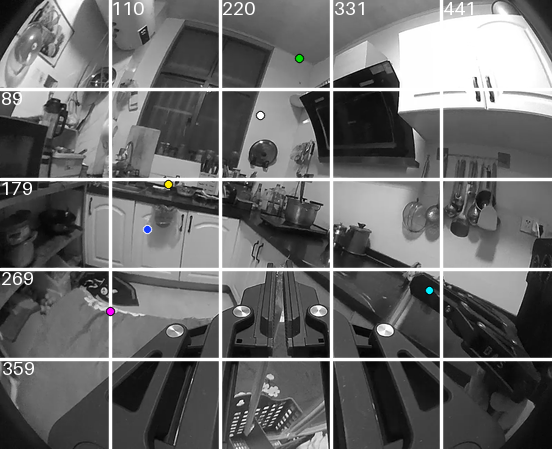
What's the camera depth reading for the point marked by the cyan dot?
0.4 feet
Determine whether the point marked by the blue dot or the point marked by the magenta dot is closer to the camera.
the point marked by the magenta dot
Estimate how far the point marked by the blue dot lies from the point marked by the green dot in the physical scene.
8.2 feet
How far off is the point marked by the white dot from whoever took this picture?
6.8 feet
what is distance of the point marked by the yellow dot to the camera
6.0 feet
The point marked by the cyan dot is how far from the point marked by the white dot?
7.4 feet
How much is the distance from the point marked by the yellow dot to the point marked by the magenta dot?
5.4 feet
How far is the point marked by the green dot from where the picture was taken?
6.8 feet
